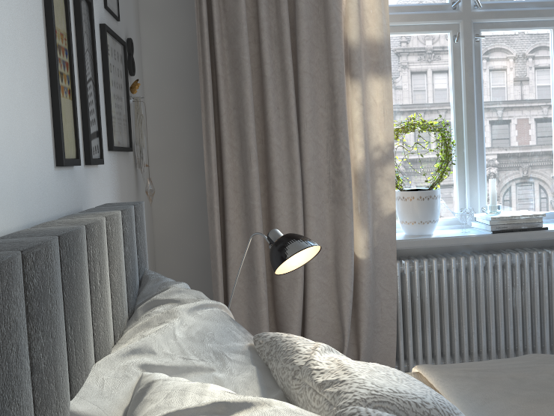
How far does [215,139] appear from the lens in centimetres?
288

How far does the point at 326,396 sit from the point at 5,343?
62cm

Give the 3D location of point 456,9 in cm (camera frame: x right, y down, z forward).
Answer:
(87, -96, 316)

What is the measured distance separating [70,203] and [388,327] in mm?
1691

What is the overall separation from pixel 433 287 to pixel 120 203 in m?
1.70

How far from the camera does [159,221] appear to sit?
3.09 metres

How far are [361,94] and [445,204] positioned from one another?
2.62 ft

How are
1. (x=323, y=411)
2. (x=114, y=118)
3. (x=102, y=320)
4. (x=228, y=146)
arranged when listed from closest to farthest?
(x=323, y=411), (x=102, y=320), (x=114, y=118), (x=228, y=146)

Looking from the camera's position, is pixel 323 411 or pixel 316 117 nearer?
pixel 323 411

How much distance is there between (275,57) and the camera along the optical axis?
2836 millimetres

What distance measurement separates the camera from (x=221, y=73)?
2797mm

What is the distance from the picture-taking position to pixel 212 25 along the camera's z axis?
2.86 m

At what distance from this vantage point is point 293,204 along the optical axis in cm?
283

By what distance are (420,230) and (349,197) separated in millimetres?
452

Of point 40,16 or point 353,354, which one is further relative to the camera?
point 353,354

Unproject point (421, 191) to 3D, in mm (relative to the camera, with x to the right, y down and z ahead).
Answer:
(662, -75, 3003)

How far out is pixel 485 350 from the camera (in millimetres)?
3041

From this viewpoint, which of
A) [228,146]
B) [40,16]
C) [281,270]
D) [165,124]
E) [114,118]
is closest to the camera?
[40,16]

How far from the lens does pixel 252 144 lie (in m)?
2.77

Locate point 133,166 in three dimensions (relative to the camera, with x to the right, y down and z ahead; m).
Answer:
(-0.57, -0.16, 2.67)

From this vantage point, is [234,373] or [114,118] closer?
[234,373]

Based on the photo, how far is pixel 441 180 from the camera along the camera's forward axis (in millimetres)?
3128

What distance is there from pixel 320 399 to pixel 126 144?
1.52 m
